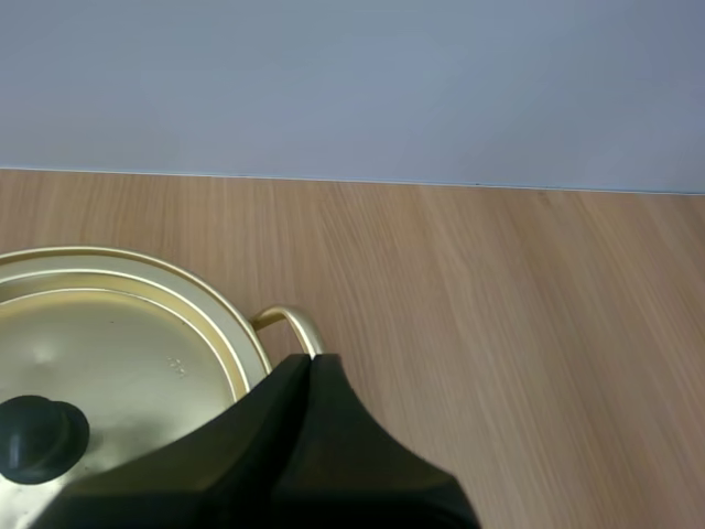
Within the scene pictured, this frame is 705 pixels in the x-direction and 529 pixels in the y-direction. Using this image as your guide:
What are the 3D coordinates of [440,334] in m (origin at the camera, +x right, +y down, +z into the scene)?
(0.057, 0.051, 0.307)

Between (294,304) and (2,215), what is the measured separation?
18.6 cm

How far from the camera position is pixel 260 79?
25.2 cm

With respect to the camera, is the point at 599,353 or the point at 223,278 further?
the point at 599,353

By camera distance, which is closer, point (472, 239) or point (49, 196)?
point (49, 196)

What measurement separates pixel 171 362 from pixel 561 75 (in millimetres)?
297

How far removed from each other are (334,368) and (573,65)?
0.900 ft

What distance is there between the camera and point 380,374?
0.920ft

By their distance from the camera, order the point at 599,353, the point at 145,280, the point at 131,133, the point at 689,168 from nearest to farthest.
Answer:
the point at 145,280 < the point at 131,133 < the point at 599,353 < the point at 689,168

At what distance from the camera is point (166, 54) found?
0.746 feet

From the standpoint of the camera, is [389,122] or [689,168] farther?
[689,168]

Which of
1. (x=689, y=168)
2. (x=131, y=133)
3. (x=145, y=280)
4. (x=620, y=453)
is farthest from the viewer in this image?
(x=689, y=168)

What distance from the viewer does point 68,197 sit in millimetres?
277

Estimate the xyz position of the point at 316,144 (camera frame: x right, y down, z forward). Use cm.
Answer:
(-3.2, -8.6, 31.2)

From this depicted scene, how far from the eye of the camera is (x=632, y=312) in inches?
14.55

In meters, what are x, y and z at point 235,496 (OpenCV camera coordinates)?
(-0.016, 0.030, 0.055)

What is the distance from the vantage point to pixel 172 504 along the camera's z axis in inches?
1.81

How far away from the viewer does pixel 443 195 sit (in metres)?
0.37

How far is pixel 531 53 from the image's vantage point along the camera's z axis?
0.879 feet

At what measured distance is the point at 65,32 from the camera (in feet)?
0.68

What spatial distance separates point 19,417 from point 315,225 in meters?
0.21

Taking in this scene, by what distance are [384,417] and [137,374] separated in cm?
14.8

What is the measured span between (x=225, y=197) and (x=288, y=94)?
0.09 metres
